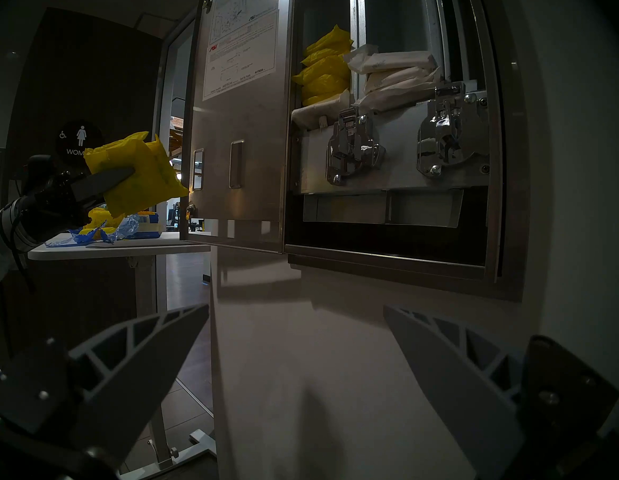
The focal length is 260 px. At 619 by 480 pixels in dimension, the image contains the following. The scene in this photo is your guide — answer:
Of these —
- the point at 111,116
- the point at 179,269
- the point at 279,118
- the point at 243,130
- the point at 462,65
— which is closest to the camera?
the point at 462,65

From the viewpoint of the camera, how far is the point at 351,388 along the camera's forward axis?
392 mm

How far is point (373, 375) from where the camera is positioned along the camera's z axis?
36.8cm

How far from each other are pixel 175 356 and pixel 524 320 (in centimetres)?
33.0

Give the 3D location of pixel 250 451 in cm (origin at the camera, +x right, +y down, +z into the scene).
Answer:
(-14.4, 52.7, 57.0)

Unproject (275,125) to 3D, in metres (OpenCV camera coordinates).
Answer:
(-0.057, -0.195, 0.429)

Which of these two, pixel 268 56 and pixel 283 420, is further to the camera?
pixel 283 420

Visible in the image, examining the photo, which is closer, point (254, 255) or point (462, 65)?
point (462, 65)

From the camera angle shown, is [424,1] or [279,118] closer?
[424,1]

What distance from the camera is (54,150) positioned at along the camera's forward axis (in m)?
1.167

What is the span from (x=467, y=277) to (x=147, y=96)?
2089 millimetres

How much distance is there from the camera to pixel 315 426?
439 mm

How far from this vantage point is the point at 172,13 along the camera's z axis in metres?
1.350

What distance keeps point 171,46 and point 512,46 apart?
219.3cm

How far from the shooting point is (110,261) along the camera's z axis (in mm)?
1438

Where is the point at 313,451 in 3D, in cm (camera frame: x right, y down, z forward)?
(1.0, 40.0, 44.1)

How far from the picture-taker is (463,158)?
24.4 cm

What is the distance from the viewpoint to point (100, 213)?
0.598 m

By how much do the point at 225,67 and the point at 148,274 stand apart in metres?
0.700

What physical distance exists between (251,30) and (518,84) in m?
0.471

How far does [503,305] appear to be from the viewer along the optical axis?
0.265 meters

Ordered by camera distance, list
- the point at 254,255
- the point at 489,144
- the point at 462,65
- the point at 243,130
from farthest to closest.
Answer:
the point at 254,255
the point at 243,130
the point at 462,65
the point at 489,144

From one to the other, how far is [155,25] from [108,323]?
2.019m
